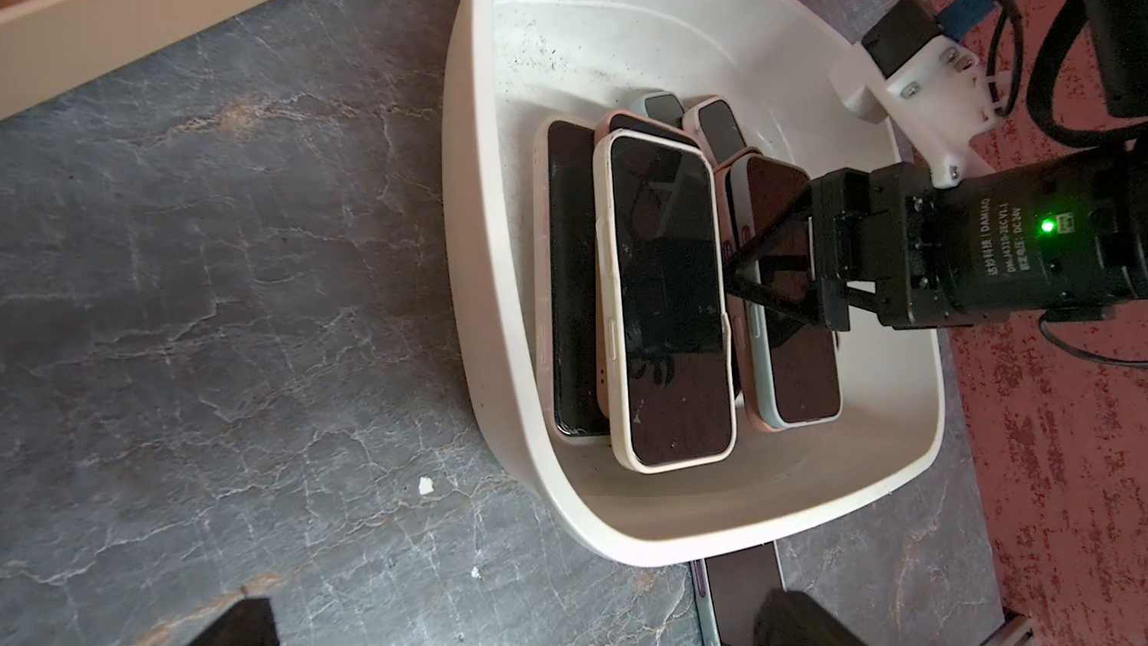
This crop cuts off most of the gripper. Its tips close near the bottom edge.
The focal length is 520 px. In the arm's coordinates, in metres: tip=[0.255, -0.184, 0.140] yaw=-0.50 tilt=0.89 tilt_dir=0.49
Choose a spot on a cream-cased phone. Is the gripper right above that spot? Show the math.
Cream-cased phone: at (667, 303)
Where the gripper would land: (336, 537)
Error right in the image ≈ 0.133 m
Error up in the image ≈ 0.095 m
Image right, in the arm's axes = (cos(yaw), sin(yaw)) = (cos(-0.50), sin(-0.50)) = (0.878, -0.479)
Image up, in the arm's axes = (-sin(yaw), cos(yaw)) = (0.479, 0.878)
Move = error right × image right + error up × image up = 0.133 × (0.878, -0.479) + 0.095 × (0.479, 0.878) = (0.162, 0.020) m
Target = tip + move = (0.255, -0.184) + (0.162, 0.020) = (0.417, -0.164) m
Length of the move = √(0.162² + 0.020²) = 0.163 m
Lined up (within 0.02 m)? 0.163 ≥ 0.02, so no
